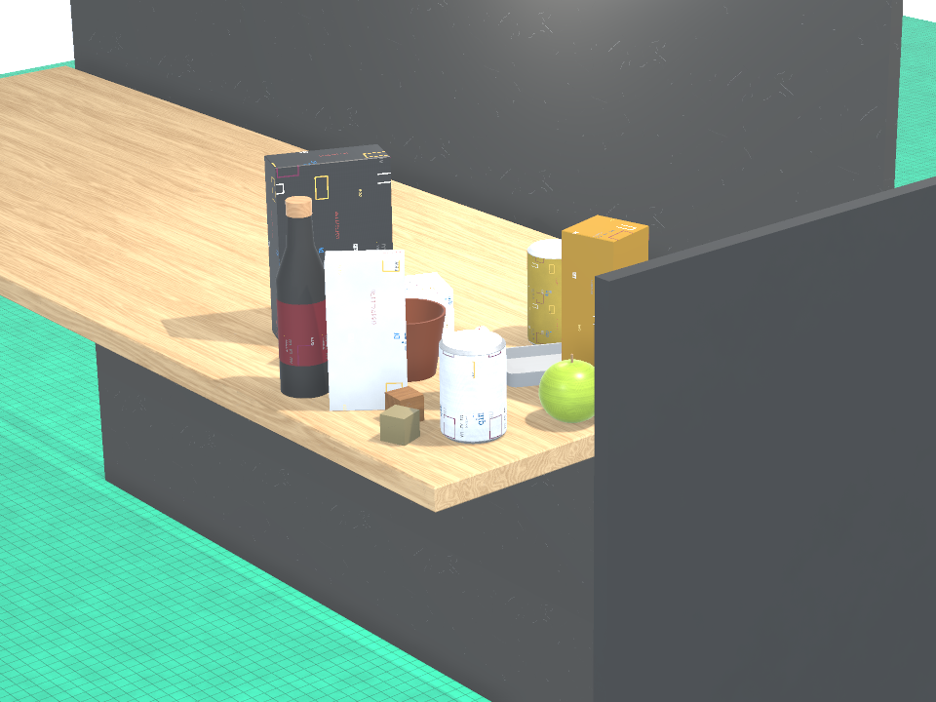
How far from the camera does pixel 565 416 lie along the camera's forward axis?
2757 mm

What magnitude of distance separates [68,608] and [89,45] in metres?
0.981

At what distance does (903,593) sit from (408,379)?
624 millimetres

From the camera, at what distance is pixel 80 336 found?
17.706 ft

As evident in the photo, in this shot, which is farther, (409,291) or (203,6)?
(203,6)

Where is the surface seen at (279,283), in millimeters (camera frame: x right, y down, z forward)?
(-215, -77, 2827)

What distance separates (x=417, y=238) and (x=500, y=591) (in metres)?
0.631

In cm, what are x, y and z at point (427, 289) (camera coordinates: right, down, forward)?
(-4.9, -7.4, 297.0)

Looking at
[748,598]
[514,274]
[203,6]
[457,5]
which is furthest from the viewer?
[203,6]

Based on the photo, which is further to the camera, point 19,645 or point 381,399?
point 19,645

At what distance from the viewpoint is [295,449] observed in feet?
13.491

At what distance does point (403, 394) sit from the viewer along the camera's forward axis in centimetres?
278.5

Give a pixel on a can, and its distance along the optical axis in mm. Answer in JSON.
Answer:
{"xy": [473, 386], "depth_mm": 2702}

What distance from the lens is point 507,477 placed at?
2686 mm

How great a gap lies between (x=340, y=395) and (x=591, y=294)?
308mm

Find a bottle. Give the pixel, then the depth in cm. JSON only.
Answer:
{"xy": [301, 307], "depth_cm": 282.4}

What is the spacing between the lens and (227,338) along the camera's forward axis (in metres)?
3.053

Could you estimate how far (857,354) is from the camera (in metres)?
2.563

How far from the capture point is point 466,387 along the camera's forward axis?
8.867 ft
